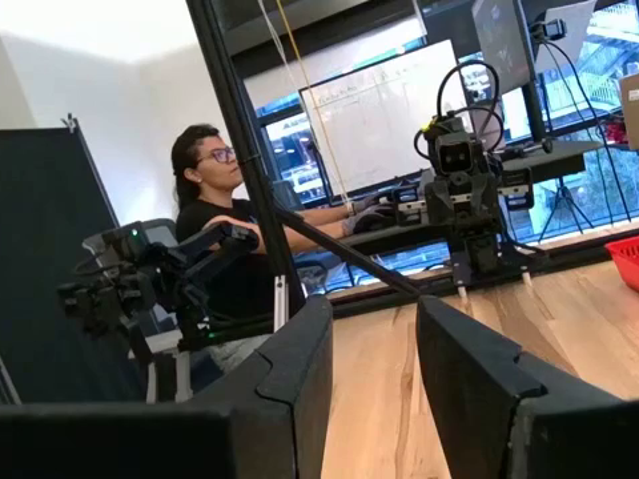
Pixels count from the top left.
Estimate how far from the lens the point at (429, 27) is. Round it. Around 132 inches.
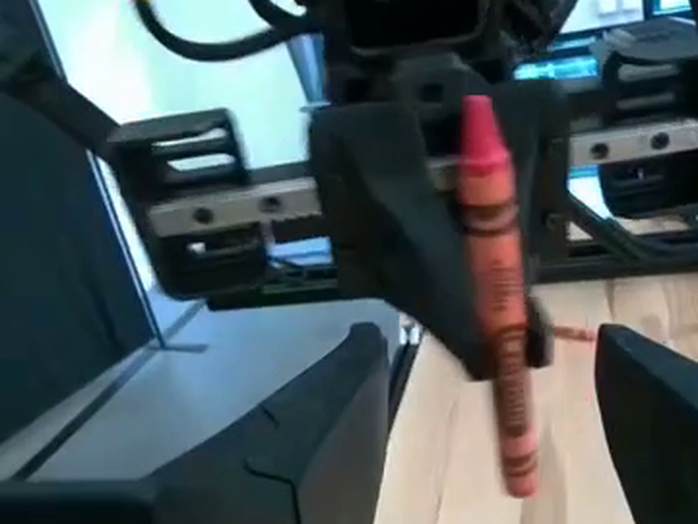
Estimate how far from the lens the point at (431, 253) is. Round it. Around 5 inches.
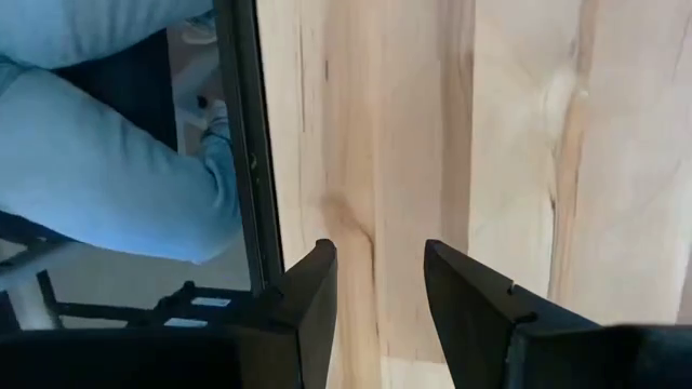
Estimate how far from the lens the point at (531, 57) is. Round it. Around 5 inches.
